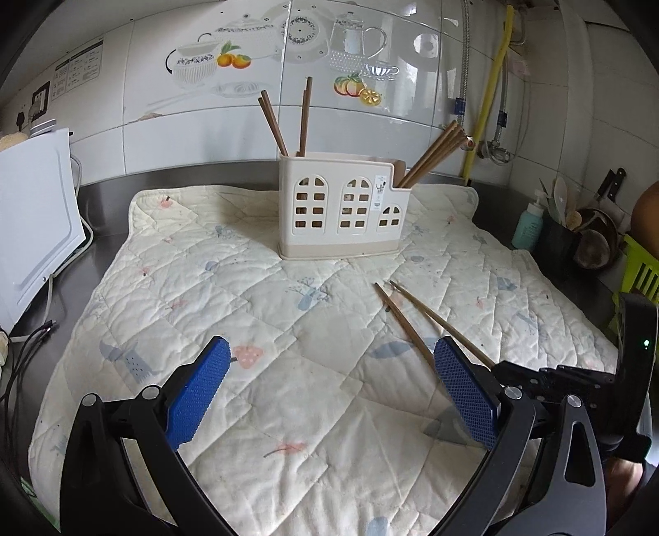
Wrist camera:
- between the teal bottle at (x=526, y=225) and the holder at (x=341, y=210) which is further from camera
= teal bottle
- Compare the depth of the spot at (x=213, y=351) and the spot at (x=246, y=251); which is closer to the camera?
= spot at (x=213, y=351)
- Is the spot at (x=286, y=398) less than 300 mm away from where the picture was taken?
= yep
- What's the camera depth reading for the spot at (x=407, y=467) (mm)?
= 131
